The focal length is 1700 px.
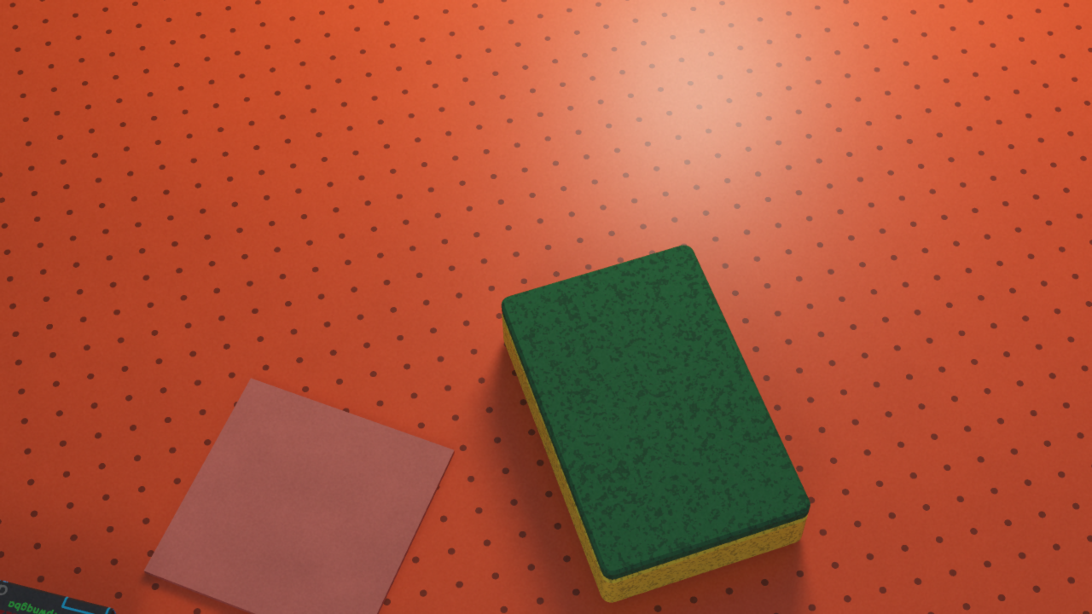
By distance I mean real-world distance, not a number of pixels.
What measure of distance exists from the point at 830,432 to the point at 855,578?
0.055 m

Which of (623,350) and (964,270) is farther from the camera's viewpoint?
(964,270)

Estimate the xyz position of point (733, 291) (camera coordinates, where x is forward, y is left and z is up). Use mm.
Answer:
(625, -69, 6)

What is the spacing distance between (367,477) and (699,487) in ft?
0.380

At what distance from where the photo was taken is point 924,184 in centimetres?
64.9

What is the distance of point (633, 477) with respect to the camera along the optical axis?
0.557m

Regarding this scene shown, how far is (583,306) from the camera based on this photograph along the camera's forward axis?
59.2cm

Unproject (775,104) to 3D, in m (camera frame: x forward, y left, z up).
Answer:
(0.670, -0.090, 0.080)

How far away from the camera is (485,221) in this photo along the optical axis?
25.32 inches

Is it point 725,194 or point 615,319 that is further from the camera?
point 725,194

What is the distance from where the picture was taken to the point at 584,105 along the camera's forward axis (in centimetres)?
67.1

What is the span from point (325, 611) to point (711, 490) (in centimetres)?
13.3

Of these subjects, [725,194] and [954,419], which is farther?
[725,194]

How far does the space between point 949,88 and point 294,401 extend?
0.285 m

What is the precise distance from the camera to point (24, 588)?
537 mm

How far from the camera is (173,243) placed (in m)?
0.640

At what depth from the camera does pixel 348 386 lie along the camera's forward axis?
60.7 cm
